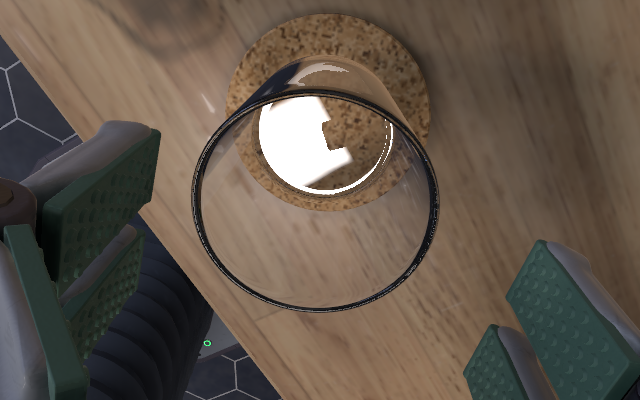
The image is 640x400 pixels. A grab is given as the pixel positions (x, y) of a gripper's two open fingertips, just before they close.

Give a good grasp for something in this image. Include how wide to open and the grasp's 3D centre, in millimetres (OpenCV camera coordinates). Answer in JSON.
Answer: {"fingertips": [[235, 139], [416, 106]], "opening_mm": 90, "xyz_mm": [2, -37, 242]}

